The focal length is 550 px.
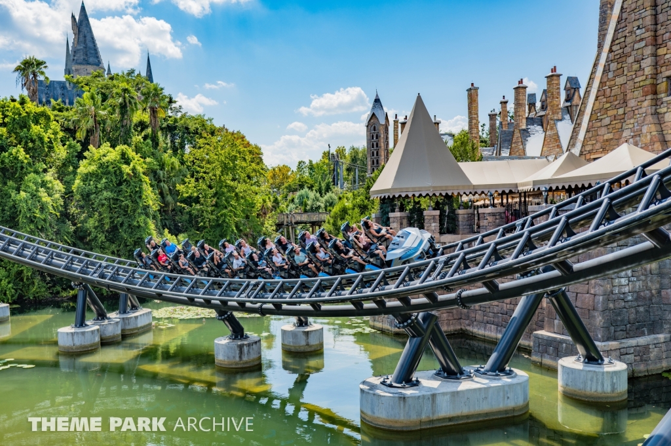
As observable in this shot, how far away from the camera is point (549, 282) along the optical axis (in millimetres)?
7527

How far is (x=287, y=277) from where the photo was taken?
1533cm

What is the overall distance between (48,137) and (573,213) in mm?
29664

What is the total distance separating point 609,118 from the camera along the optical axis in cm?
1888

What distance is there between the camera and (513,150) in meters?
40.5

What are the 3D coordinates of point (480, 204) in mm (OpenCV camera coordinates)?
(7377, -966, 28125)

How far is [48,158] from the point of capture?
30.7 m

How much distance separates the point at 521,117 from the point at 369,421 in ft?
111

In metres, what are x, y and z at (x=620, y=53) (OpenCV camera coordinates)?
(9.53, -5.68, 18.52)

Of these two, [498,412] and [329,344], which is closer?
[498,412]

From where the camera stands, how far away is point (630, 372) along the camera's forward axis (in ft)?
44.7

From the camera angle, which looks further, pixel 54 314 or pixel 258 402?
pixel 54 314

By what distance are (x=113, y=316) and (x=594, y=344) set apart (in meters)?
16.7

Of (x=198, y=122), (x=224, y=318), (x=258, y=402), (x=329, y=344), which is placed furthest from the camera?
(x=198, y=122)

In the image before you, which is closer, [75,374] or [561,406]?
[561,406]

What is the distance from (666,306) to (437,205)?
8549mm

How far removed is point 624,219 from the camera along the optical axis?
20.3 ft

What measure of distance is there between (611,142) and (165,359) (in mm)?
16398

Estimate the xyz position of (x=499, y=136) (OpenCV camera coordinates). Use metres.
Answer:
(13.69, -7.21, 46.16)

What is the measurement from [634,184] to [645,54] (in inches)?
534

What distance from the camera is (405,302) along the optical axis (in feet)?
33.3

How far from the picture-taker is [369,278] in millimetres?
11078

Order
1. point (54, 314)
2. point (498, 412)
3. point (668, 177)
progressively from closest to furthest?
point (668, 177) < point (498, 412) < point (54, 314)
